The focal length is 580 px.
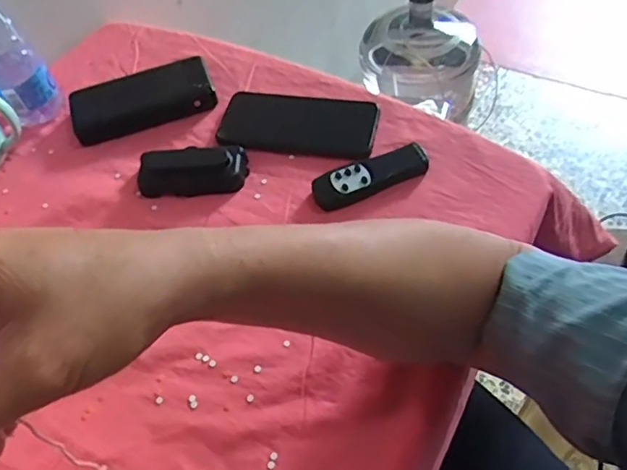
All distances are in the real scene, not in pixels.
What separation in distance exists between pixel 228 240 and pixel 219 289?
0.97 inches

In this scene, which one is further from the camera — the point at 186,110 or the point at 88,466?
the point at 186,110

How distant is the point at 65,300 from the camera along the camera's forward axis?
218 mm

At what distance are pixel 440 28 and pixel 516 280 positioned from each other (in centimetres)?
111.4

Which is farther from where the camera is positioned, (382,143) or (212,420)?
(382,143)

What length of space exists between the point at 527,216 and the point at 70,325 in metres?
0.433

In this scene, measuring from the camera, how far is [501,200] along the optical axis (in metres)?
0.544

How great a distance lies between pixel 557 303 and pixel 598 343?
37 millimetres

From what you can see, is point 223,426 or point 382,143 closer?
point 223,426

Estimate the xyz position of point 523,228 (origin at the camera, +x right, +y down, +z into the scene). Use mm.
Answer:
(190, -6, 521)

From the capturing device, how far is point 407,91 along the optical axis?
1.272 metres

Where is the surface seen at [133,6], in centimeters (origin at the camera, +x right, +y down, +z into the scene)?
(-28.1, -35.6, 90.5)

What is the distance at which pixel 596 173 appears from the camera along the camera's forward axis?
5.216 ft

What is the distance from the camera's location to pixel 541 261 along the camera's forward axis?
37.6 centimetres

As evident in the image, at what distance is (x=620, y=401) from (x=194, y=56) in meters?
0.579

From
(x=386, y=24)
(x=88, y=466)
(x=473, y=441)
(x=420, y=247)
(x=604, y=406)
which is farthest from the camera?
(x=386, y=24)

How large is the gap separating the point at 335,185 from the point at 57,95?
355mm

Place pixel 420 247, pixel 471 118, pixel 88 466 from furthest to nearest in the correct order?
pixel 471 118, pixel 88 466, pixel 420 247

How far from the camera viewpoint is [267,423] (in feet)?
1.436

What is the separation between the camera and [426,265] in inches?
14.09

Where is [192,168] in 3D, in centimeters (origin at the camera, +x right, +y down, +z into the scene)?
(-12.0, -6.6, 57.4)

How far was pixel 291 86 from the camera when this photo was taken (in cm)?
66.6

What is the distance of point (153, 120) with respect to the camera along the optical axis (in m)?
0.627
